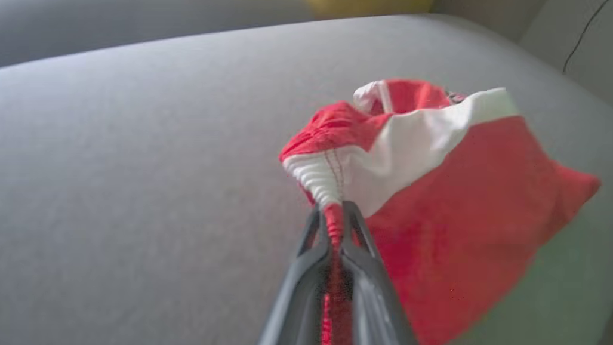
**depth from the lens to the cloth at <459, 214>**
Estimated at 16.6 centimetres.

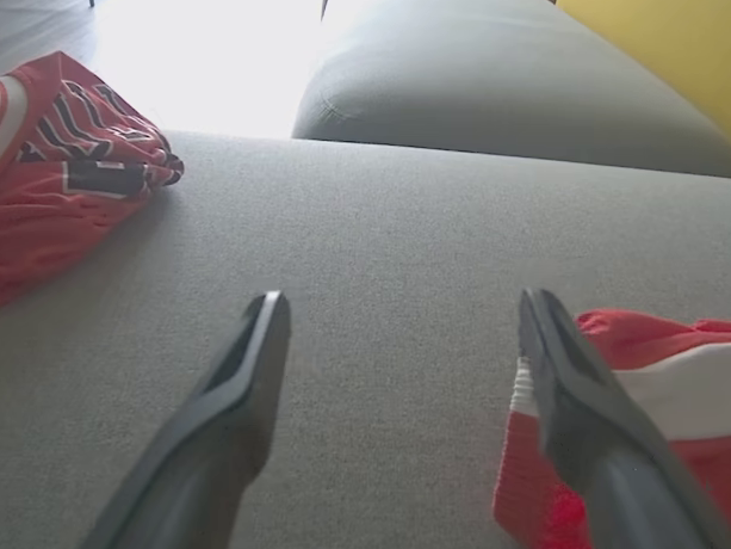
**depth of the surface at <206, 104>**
Estimated at 148.9 centimetres.

